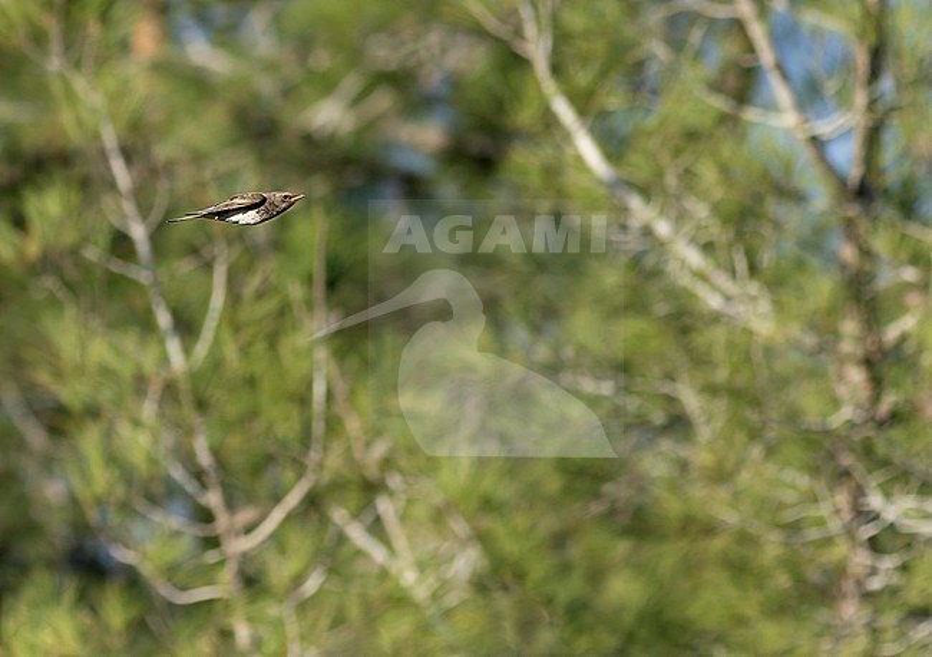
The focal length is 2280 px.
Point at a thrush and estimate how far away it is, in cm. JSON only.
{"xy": [245, 208], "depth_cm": 382.1}
